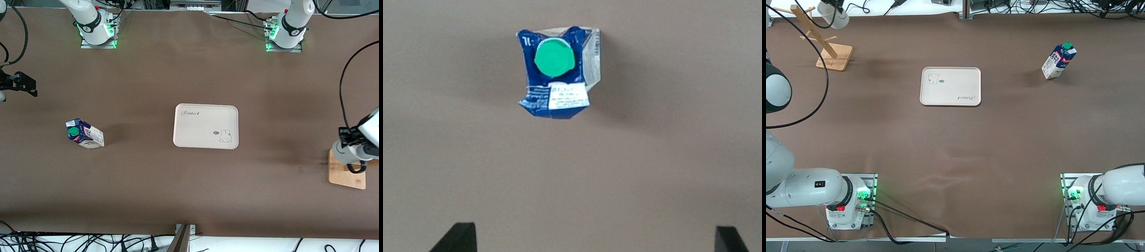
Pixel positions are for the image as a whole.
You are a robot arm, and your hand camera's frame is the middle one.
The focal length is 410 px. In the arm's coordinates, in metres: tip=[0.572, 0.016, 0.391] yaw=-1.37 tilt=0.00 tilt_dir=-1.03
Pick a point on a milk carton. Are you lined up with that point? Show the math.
Milk carton: pixel (556, 71)
Where the gripper would land: (614, 99)
Error right in the picture ≈ -0.047 m
Error up in the picture ≈ 0.053 m
Picture right, in the arm's axes = (cos(yaw), sin(yaw)) = (cos(-1.37), sin(-1.37)) = (0.199, -0.980)
Picture up, in the arm's axes = (-sin(yaw), cos(yaw)) = (0.980, 0.199)
Move = error right × picture right + error up × picture up = -0.047 × (0.199, -0.980) + 0.053 × (0.980, 0.199) = (0.043, 0.057) m
Goal = tip + move = (0.572, 0.016) + (0.043, 0.057) = (0.615, 0.073) m
Distance to move = √(0.043² + 0.057²) = 0.071 m
Lined up (within 0.02 m)? 0.071 ≥ 0.02, so no
